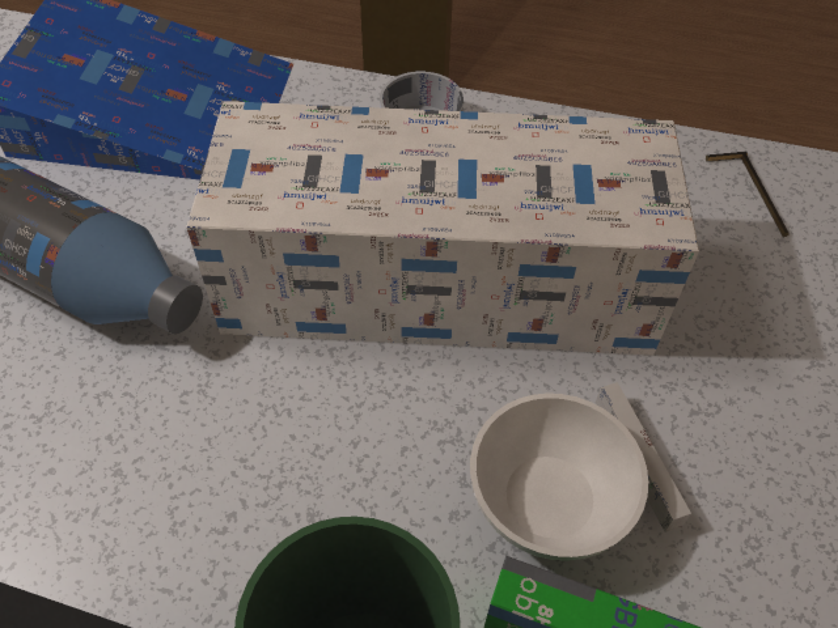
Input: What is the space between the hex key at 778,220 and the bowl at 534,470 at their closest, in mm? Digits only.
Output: 208
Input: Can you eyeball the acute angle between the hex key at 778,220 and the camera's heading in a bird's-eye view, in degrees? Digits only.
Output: 9
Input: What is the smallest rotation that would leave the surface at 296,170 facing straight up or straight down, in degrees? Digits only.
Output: 0
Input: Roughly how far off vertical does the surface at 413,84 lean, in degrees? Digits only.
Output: 2
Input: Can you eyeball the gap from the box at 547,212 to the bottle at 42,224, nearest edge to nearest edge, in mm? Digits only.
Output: 6
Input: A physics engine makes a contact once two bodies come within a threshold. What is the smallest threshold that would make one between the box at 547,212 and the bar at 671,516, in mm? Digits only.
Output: 29
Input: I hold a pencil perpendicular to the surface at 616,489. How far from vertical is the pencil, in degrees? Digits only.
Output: 54
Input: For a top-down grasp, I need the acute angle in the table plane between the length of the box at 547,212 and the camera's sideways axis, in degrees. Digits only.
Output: 3
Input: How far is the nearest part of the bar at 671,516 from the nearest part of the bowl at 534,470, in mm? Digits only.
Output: 10
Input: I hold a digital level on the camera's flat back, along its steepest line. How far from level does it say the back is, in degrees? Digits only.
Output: 36
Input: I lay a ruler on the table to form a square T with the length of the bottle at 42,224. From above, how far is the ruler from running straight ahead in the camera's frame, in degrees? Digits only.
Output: 30
